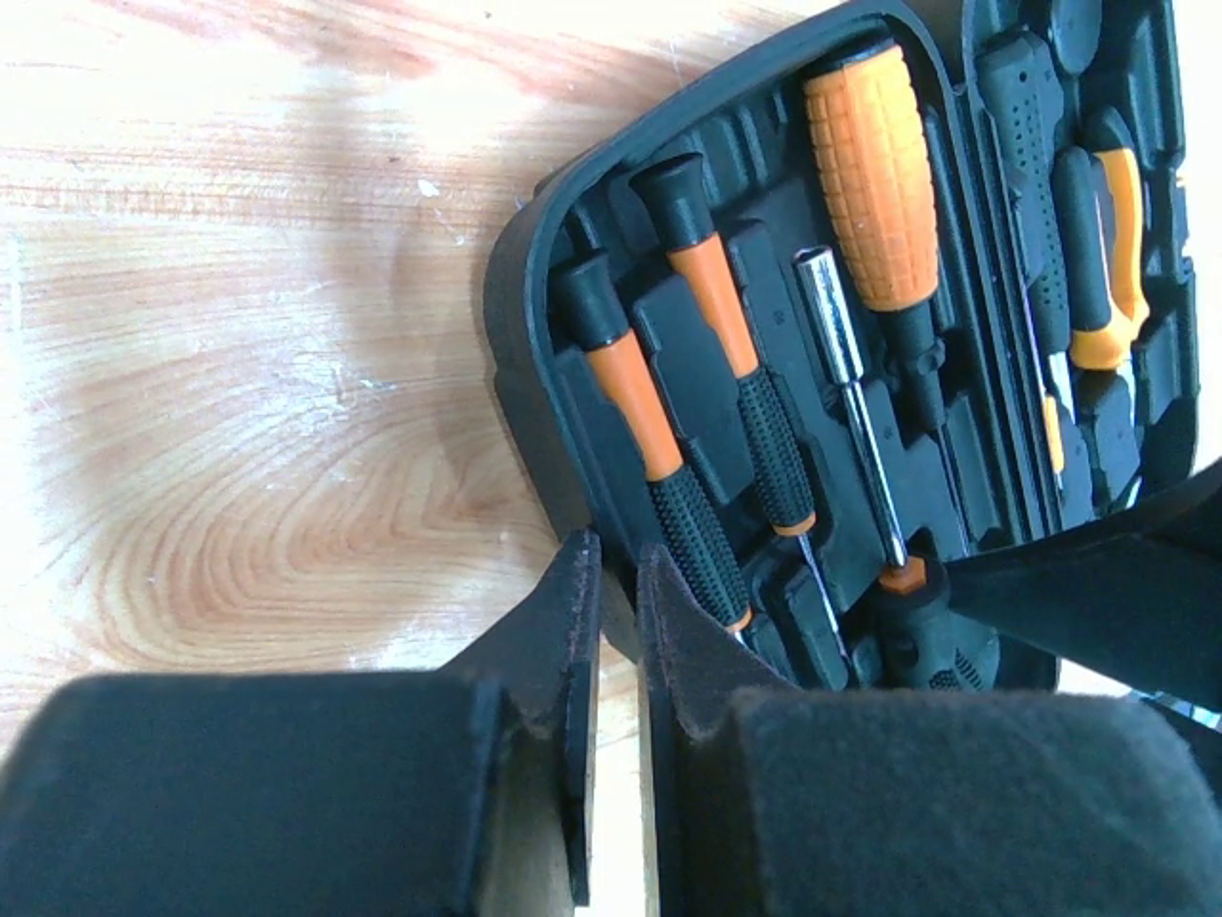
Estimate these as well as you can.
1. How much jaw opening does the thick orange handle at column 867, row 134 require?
1.1 in
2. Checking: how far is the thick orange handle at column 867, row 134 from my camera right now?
6.8 in
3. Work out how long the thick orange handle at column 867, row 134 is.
2.4 in
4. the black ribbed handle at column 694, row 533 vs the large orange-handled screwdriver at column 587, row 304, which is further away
the black ribbed handle
